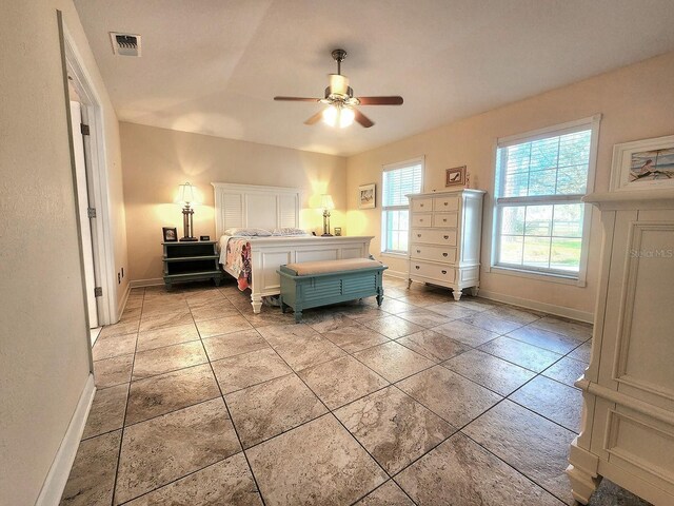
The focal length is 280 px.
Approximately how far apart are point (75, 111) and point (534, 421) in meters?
4.05

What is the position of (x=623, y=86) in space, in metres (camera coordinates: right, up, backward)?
(2.63, 1.52, -2.59)

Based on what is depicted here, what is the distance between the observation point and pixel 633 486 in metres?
0.92

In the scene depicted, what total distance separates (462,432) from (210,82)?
3.79 metres

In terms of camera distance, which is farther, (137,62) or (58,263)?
(137,62)

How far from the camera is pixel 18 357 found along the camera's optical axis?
89cm

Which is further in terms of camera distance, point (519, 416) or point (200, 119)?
point (200, 119)

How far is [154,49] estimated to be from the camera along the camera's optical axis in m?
2.45

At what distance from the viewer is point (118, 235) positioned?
3.35 meters

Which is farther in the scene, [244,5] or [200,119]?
[200,119]

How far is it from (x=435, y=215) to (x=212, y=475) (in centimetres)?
358

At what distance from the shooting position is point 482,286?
12.5 feet

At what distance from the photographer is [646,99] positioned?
2.47 metres

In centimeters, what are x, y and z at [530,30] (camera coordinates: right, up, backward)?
(147, 170, -215)

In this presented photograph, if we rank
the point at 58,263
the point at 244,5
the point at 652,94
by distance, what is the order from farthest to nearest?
the point at 652,94, the point at 244,5, the point at 58,263

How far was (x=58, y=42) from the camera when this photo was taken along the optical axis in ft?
5.00

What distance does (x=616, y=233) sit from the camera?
929mm

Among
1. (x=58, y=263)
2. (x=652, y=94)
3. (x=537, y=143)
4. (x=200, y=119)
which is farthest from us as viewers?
(x=200, y=119)

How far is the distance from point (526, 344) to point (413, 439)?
162 centimetres

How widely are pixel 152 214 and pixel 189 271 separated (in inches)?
41.3

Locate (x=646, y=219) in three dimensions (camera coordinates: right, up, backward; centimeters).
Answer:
(95, 10, -87)

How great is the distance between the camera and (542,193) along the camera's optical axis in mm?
3229

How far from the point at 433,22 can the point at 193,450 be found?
3060 millimetres
